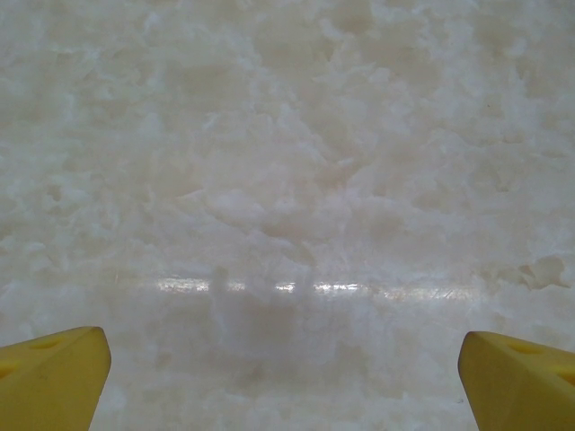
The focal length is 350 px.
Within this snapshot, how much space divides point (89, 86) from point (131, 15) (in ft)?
0.240

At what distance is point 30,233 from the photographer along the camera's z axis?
27.4cm

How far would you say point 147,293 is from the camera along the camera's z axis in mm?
273

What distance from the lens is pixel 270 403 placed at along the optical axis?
26.7cm

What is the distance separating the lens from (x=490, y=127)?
30.9 cm

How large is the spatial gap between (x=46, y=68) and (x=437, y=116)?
0.336 m

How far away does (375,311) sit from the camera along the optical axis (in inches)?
11.09

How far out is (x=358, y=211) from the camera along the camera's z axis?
0.292 metres

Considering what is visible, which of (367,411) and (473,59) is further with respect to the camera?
(473,59)

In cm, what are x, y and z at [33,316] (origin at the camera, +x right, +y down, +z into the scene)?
(-18.9, 7.5, 26.6)

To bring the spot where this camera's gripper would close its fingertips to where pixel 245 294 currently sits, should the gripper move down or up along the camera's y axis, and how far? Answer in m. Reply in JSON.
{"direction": "down", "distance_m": 0.026}

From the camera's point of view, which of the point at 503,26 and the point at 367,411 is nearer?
the point at 367,411

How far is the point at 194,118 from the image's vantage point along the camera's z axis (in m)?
0.294

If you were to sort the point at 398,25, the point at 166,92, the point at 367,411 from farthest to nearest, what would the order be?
the point at 398,25 > the point at 166,92 > the point at 367,411

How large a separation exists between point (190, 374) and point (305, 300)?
10.3 cm

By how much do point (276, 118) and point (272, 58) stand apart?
2.17 inches

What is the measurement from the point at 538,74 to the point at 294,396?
35.4 centimetres

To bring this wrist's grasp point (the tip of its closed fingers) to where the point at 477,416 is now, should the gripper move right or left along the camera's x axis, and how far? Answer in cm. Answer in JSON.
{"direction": "right", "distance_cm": 4.8}

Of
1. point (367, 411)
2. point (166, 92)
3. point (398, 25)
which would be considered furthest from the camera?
point (398, 25)

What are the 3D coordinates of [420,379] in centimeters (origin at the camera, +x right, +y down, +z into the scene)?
(11.0, 12.7, 27.6)

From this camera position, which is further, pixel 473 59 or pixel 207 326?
pixel 473 59

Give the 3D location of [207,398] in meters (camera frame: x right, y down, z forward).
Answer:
(-0.056, 0.136, 0.265)

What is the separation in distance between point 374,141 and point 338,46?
92 millimetres

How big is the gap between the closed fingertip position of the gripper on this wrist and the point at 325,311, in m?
0.193

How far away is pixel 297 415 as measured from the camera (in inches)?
10.52

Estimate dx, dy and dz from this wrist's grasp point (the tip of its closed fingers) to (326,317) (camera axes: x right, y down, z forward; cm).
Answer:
(3.5, 4.4, 18.5)

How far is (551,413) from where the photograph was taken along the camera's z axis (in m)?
0.064
